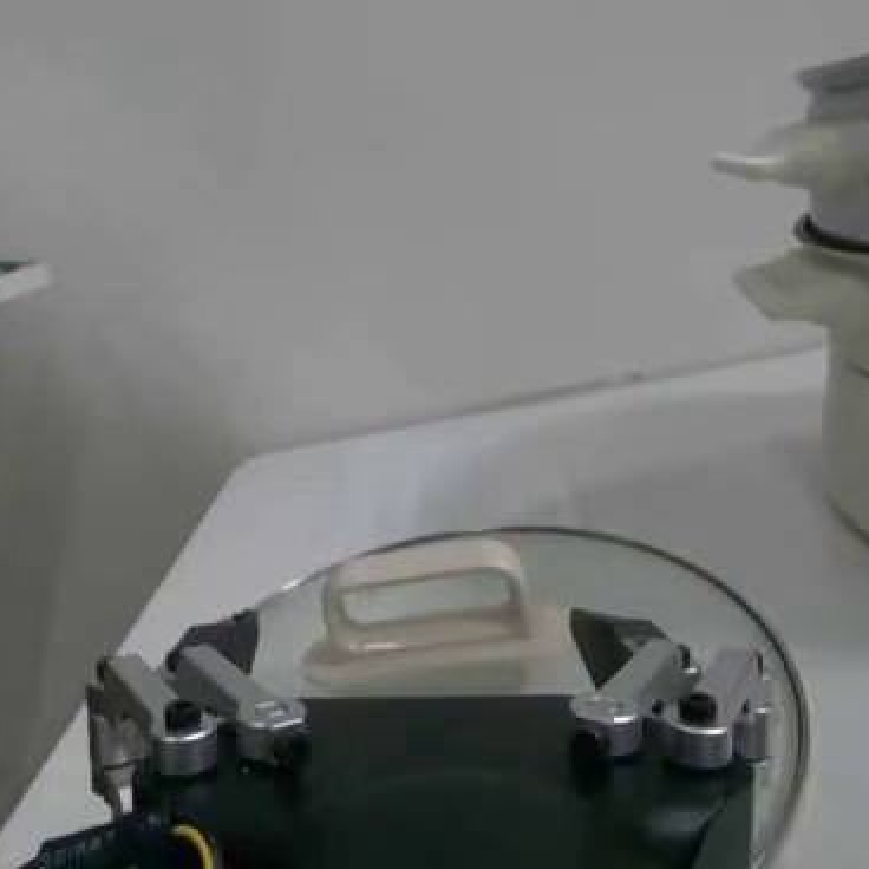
The physical width of the cream handle at (433, 563) comes out to 4.4 cm.
From one end to the other, the cream handle at (433, 563) is roughly 8.4 cm.
The cream handle at (433, 563) sits 32.1 cm from the camera.
